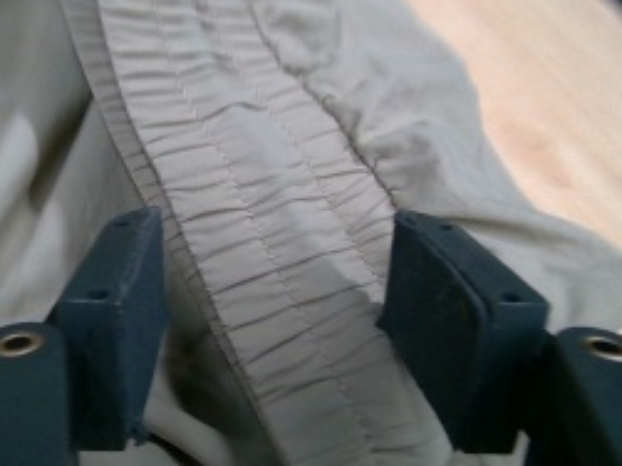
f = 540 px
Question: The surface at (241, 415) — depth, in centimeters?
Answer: about 14 cm

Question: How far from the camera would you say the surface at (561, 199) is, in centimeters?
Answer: about 25 cm

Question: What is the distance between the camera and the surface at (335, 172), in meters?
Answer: about 0.15 m

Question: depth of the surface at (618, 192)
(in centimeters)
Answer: about 27 cm

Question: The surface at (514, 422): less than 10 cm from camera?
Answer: yes

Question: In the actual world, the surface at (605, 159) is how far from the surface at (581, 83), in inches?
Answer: about 2 in

